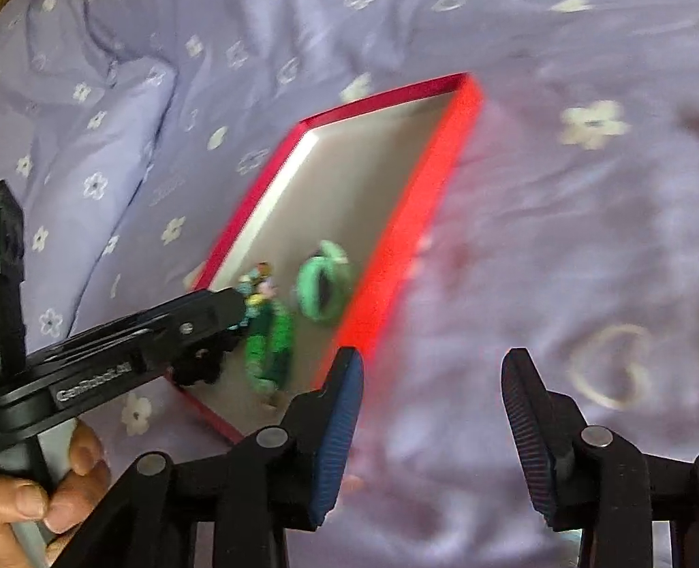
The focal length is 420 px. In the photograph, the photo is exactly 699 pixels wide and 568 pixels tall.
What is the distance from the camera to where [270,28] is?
20.67 inches

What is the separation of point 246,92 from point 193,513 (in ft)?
1.99

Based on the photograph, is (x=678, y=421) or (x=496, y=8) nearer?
(x=678, y=421)

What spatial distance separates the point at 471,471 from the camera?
0.16 metres

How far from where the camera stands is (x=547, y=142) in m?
0.23

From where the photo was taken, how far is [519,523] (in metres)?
0.13

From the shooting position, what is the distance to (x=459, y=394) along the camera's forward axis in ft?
0.59

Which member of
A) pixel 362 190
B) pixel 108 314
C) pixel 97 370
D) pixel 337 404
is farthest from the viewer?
pixel 108 314

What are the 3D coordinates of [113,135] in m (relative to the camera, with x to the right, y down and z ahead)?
(-0.451, -0.255, 0.654)

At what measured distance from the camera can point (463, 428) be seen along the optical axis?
0.17 metres

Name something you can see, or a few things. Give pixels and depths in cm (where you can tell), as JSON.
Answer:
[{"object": "red-rimmed box", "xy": [412, 212], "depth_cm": 23.8}, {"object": "mint hair tie", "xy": [320, 290]}]

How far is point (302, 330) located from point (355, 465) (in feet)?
0.33

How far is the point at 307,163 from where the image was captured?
1.348ft

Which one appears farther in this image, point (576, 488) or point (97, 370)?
point (97, 370)

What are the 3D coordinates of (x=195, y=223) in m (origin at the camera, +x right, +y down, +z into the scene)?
(-0.190, -0.069, 0.483)

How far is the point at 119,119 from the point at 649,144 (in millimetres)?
809

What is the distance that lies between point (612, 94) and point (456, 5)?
0.23 metres

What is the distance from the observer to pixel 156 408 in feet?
1.10
